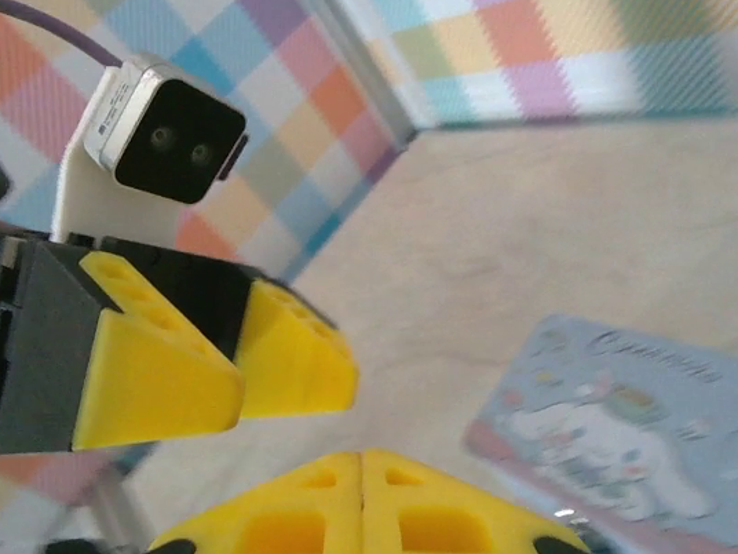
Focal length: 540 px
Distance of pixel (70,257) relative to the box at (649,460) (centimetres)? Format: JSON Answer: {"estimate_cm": 32.0}
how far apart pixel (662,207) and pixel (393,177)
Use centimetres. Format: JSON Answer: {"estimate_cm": 43.8}
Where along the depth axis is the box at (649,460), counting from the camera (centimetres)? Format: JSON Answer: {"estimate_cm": 31.7}
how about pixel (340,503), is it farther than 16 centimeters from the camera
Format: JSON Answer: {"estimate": false}
